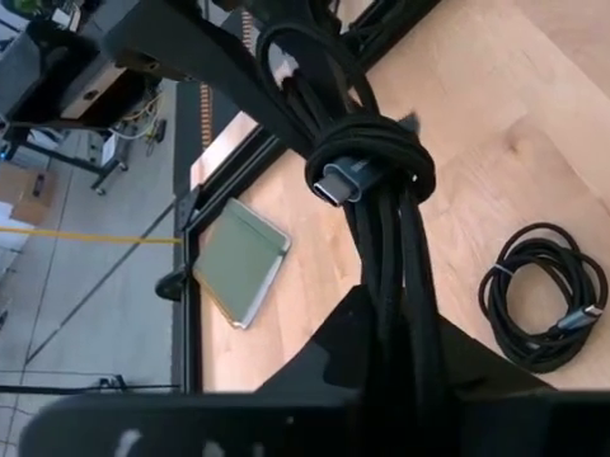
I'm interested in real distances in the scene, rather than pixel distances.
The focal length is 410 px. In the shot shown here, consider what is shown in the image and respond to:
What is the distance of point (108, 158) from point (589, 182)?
184.03 inches

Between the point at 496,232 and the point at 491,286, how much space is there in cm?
4.9

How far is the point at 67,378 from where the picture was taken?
3.453 m

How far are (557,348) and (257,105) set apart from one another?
231 mm

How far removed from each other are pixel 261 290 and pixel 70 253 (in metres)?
4.854

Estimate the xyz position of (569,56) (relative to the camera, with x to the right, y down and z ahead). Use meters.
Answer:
(0.211, -0.138, 0.307)

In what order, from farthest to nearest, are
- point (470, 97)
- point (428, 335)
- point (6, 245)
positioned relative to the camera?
point (6, 245), point (470, 97), point (428, 335)

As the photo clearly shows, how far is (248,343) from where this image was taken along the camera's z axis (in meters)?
0.506

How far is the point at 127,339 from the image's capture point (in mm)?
2908

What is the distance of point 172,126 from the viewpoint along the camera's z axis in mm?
3663

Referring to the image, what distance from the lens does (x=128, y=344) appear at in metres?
2.867

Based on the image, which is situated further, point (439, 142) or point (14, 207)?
point (14, 207)

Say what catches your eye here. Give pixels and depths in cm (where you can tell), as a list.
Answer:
- black cable [394,298]
- plug [342,183]: 10.4 cm

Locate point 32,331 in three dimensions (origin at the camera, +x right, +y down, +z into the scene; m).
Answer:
(-2.788, 1.069, 4.510)

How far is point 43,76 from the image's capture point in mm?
149

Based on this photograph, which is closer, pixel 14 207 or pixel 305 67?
pixel 305 67

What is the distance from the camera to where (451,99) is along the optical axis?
385mm

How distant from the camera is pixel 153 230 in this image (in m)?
3.230
